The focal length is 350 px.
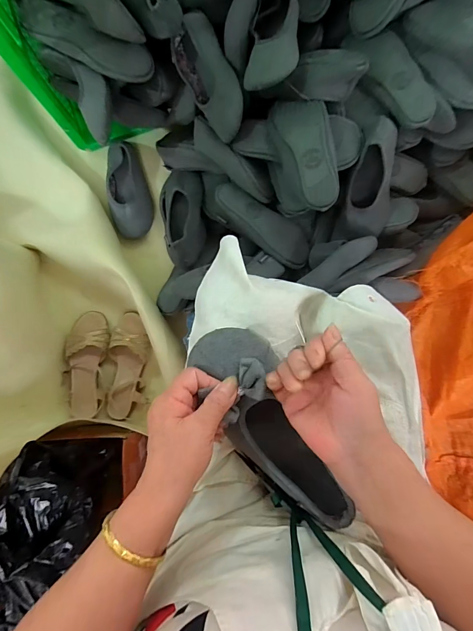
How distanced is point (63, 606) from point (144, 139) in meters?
0.911

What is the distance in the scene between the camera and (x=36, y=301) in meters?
0.770

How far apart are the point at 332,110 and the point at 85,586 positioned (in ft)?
2.537

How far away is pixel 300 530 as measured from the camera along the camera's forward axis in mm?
336

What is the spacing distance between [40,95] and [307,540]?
837 mm

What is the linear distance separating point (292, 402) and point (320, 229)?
56.9 centimetres

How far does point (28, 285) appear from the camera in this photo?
76.3cm

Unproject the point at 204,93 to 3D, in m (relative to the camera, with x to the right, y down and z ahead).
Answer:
(-0.065, -0.441, 0.691)

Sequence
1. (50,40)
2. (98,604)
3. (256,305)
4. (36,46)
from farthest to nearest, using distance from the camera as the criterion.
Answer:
(36,46)
(50,40)
(256,305)
(98,604)

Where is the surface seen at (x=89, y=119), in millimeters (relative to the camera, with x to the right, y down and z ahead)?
(-271, -361, 640)

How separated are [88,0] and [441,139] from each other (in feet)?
2.443

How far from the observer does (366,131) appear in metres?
0.645

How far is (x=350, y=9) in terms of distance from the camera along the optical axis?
0.679 m

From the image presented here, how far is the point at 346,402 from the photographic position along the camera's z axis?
0.957 ft

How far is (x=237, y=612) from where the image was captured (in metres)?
0.224

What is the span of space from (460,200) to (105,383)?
0.919 metres

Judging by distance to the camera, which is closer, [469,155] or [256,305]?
[256,305]

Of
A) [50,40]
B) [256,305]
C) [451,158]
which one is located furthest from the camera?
[451,158]

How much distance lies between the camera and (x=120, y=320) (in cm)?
83.9

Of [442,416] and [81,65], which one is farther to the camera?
[442,416]

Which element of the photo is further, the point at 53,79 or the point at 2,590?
the point at 53,79

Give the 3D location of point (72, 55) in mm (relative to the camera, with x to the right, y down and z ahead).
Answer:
(-288, -456, 610)

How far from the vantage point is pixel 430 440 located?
79.7 cm
